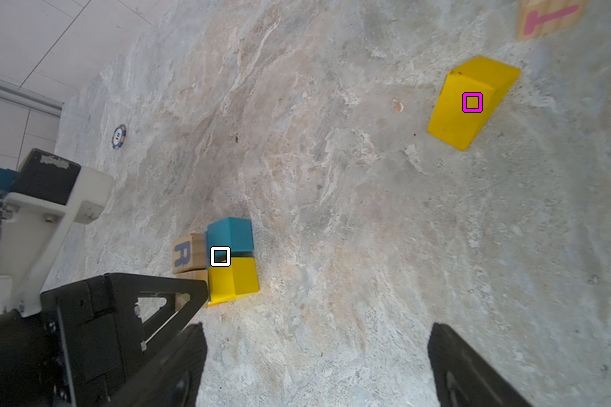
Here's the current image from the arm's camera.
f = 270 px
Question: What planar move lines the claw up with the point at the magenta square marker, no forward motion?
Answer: The move is 10 centimeters to the right and 6 centimeters up.

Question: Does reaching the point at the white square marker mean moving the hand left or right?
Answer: Left for the point at the white square marker.

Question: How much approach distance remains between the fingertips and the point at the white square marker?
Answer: 13 centimeters or so.

